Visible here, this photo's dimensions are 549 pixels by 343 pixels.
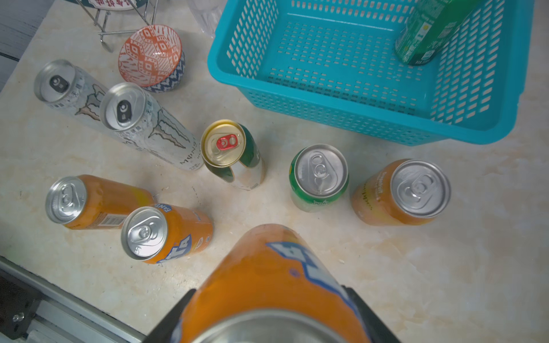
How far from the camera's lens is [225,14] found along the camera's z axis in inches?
10.10

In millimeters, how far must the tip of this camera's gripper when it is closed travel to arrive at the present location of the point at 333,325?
49

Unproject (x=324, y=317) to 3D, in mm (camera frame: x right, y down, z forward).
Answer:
(15, 34, 53)

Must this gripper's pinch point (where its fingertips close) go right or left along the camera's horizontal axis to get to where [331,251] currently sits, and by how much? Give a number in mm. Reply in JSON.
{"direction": "right", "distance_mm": 90}

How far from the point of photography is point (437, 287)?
0.261m

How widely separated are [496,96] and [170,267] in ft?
1.537

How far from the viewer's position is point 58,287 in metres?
0.329

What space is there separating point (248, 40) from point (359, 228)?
318mm

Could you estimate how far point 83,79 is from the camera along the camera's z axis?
22.7 cm

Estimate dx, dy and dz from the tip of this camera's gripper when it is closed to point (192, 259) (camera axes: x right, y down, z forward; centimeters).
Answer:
(-12.6, 6.4, 21.3)

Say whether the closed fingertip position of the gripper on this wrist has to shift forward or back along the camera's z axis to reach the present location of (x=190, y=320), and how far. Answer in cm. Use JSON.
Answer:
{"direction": "back", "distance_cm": 3.9}

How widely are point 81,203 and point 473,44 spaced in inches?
20.65

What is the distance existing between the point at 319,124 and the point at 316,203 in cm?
16.8

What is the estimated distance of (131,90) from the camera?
21.0cm

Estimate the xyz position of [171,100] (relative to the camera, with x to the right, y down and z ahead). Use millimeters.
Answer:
(-189, -147, 368)

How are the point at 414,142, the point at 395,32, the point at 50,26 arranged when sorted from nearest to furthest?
the point at 414,142, the point at 395,32, the point at 50,26

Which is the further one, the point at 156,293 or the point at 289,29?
the point at 289,29

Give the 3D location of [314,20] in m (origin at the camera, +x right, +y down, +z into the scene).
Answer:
(0.082, -0.285, 0.361)

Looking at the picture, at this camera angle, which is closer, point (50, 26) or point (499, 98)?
point (499, 98)

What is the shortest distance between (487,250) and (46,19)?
959 mm

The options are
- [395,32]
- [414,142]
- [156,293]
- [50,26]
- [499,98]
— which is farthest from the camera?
[50,26]

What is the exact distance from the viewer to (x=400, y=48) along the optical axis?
30.9cm

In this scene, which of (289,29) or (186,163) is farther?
(289,29)

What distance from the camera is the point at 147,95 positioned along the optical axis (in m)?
0.207

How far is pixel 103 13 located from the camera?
436 mm

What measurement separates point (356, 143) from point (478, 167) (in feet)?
0.570

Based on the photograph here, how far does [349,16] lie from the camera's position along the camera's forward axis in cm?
34.1
